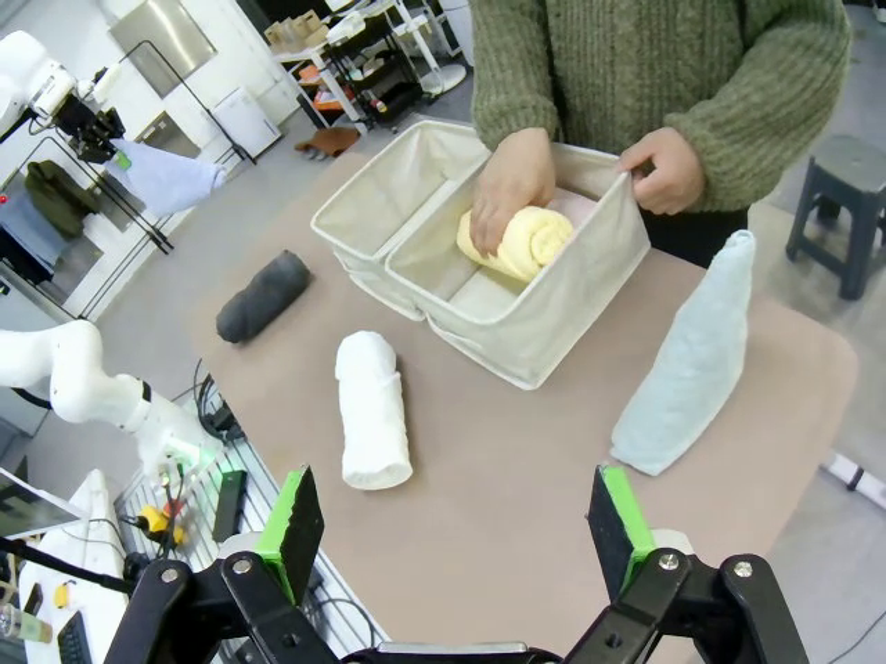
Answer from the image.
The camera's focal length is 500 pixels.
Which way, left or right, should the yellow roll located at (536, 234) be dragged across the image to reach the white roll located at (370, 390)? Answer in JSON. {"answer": "left"}
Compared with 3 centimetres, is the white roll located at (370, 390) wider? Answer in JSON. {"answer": true}
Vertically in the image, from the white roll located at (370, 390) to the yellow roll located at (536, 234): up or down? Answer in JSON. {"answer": "up"}
